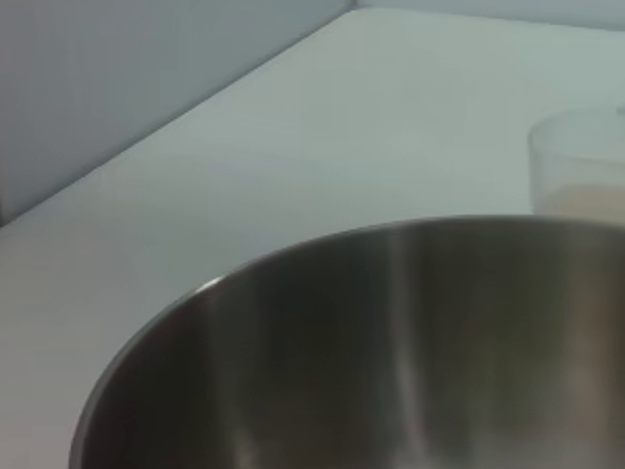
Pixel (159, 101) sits 711 mm from the camera.
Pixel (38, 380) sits 494 mm from the camera.
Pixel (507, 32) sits 855 mm from the camera.
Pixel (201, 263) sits 573 mm from the camera.
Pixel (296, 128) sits 714 mm from the camera.
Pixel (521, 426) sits 409 mm from the camera.
